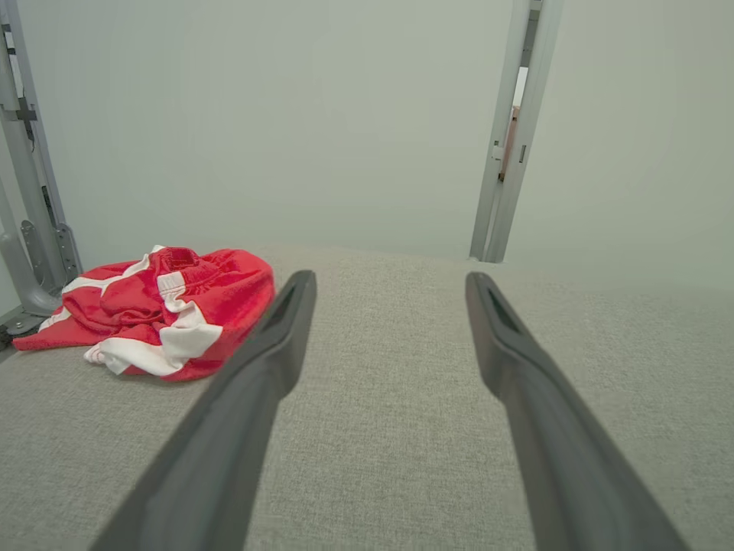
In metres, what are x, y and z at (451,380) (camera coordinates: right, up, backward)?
(0.069, -0.085, -0.304)

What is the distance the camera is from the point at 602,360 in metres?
0.33

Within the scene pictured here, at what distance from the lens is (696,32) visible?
61.1cm

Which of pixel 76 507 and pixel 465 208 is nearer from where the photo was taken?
pixel 76 507

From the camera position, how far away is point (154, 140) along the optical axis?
81.9 centimetres

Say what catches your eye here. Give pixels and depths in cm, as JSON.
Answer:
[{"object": "garment", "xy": [157, 309], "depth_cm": 32.7}]

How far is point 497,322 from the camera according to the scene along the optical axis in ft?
0.28

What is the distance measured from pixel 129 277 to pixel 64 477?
0.18 m

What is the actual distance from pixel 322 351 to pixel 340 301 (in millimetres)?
82

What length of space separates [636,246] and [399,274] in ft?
2.15

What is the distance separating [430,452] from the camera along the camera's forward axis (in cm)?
25.1

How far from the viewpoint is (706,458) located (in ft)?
0.81

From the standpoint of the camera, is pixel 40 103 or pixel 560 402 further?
pixel 40 103

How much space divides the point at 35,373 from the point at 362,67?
688 mm

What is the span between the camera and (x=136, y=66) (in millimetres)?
751

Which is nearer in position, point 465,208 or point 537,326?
point 537,326

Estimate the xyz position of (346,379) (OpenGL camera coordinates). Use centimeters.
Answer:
(-1.6, -8.3, -30.3)

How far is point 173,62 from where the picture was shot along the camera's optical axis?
0.74m
